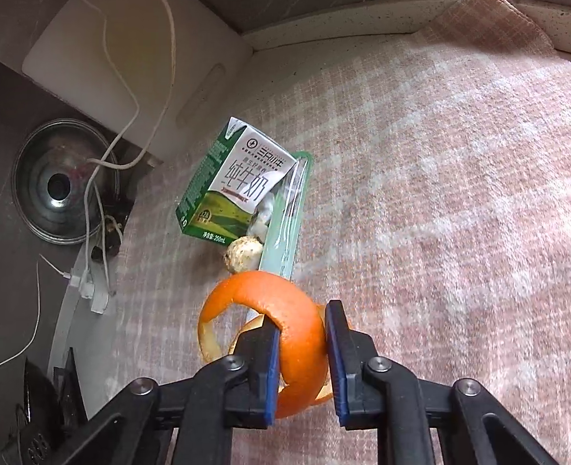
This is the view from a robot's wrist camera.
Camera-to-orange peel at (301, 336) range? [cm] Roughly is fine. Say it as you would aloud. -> Ten centimetres.
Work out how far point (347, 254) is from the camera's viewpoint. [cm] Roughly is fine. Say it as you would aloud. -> Twenty-one centimetres.
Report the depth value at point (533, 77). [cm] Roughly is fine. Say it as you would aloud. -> Fifteen centimetres.
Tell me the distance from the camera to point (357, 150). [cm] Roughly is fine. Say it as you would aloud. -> Twenty-five centimetres.
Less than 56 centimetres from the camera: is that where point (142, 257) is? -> Yes.
